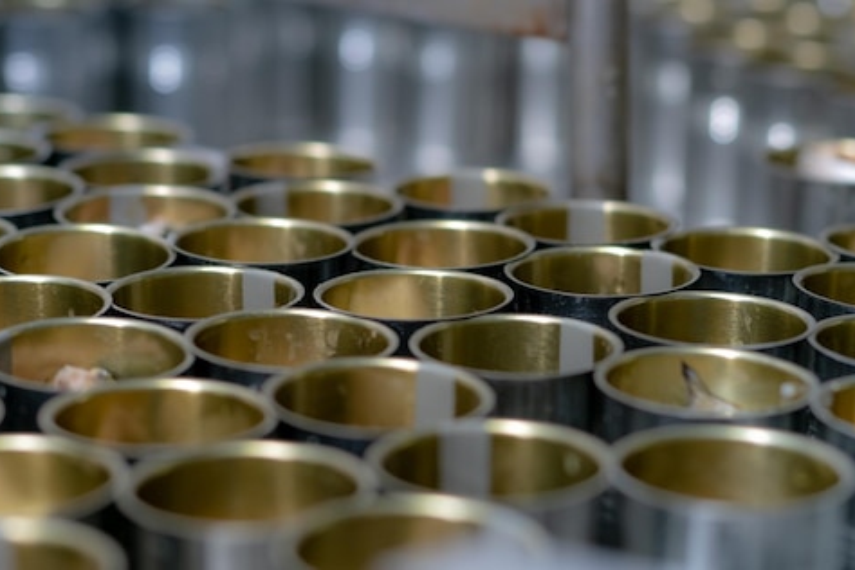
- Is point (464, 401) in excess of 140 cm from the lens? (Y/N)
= N.
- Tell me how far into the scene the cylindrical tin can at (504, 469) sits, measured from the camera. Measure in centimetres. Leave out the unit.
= 79.8
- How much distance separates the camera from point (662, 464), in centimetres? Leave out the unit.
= 80.5
